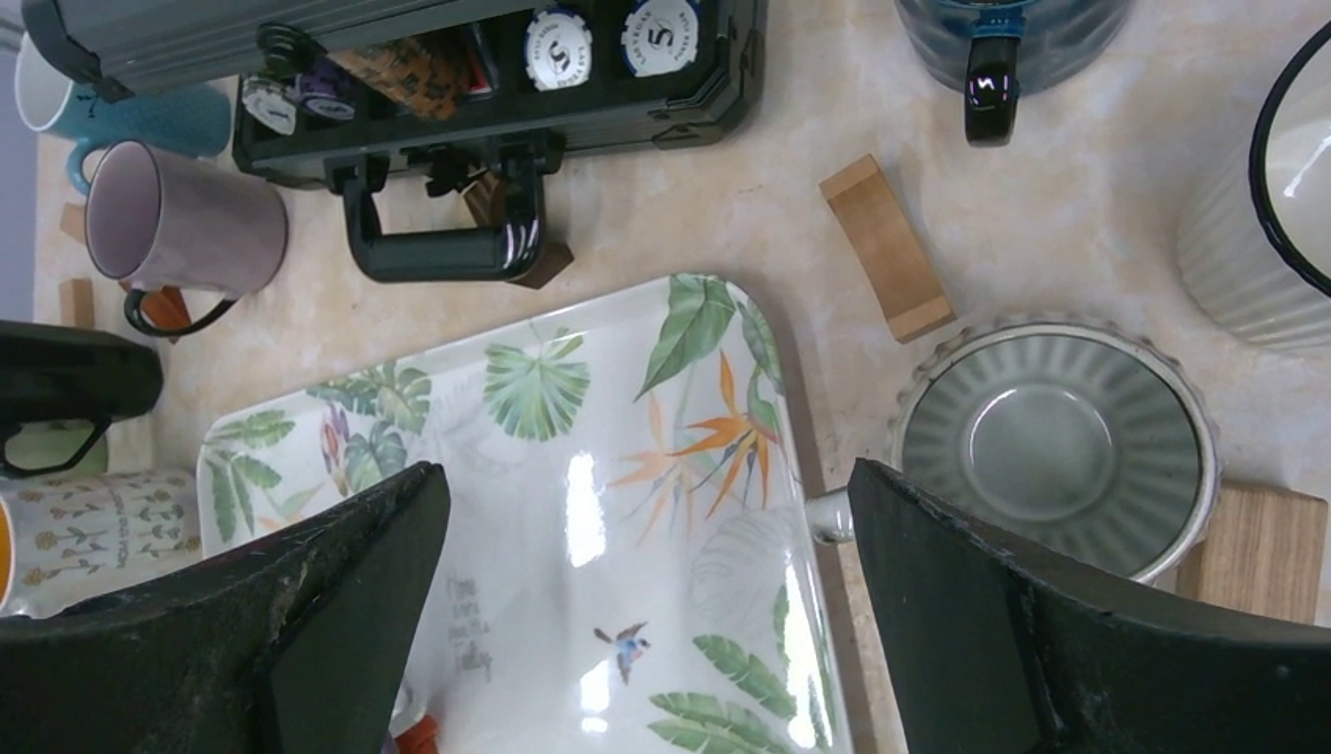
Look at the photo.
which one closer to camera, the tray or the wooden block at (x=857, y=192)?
wooden block

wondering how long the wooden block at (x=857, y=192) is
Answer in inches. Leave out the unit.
3.0

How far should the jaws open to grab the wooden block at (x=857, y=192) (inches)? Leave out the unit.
0.9

